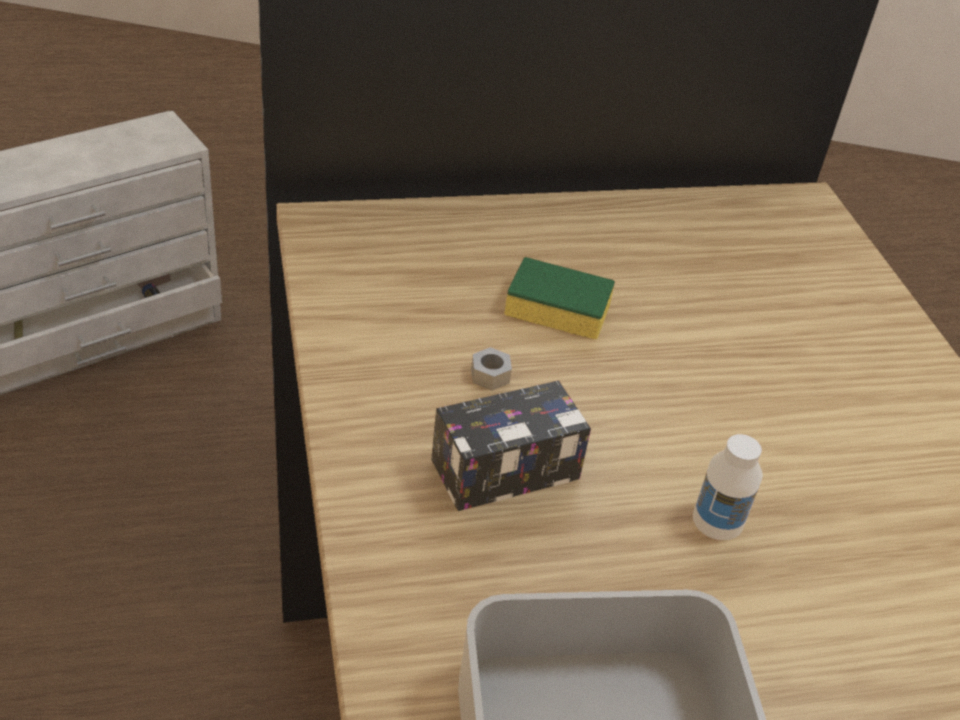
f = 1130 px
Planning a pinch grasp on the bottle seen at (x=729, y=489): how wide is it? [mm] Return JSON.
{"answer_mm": 47}
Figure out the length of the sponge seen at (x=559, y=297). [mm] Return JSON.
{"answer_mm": 110}
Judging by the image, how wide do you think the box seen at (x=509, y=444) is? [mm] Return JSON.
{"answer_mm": 96}
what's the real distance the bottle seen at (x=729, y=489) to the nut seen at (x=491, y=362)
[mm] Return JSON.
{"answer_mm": 298}
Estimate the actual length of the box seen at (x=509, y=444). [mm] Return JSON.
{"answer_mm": 148}
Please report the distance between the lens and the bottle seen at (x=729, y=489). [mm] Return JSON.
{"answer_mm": 996}
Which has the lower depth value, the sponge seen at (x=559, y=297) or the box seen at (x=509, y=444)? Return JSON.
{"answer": "box"}
